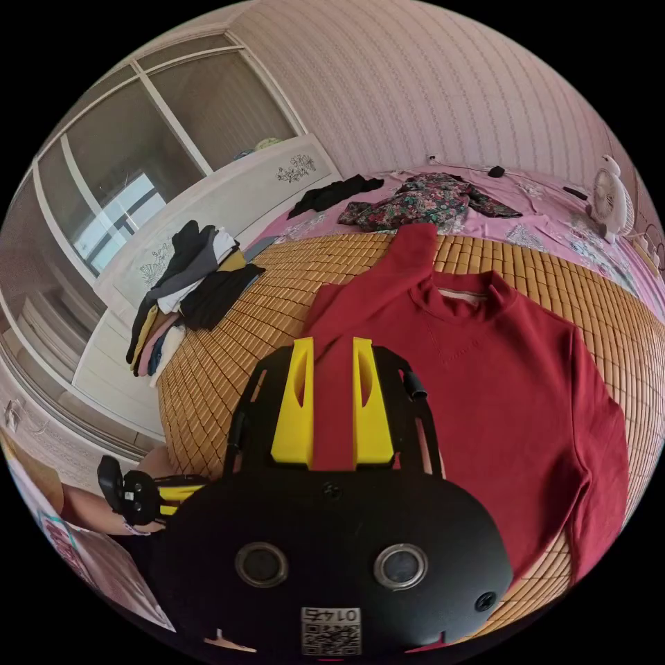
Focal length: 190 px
Q: is the spot at column 335, row 254 nearer to camera compared to the spot at column 470, row 457
(Y/N)
A: N.
Q: Ranking the spot at column 308, row 211 and the spot at column 406, row 239 by distance from the camera, which comes out farther? Tell me briefly.
A: The spot at column 308, row 211 is further.
Q: What's the z-distance of the spot at column 341, row 252 from the camera? Round it. Tell me briefly.
A: Maybe 0.58 meters.
